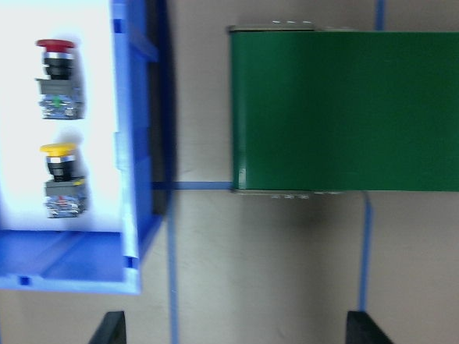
Prompt: Is the yellow button seen at column 62, row 175 to the gripper's left or to its right?
(1) right
(2) left
Response: 2

Prompt: Robot, how far are your fingertips from the red button seen at column 57, row 78?
(1) 2917 mm
(2) 313 mm
(3) 1386 mm
(4) 659 mm
Response: 2

Prompt: In the wrist cam view, is the yellow button seen at column 62, row 175 up or down from where the gripper points, and by how much?
(1) down by 45 mm
(2) up by 45 mm
Response: 2

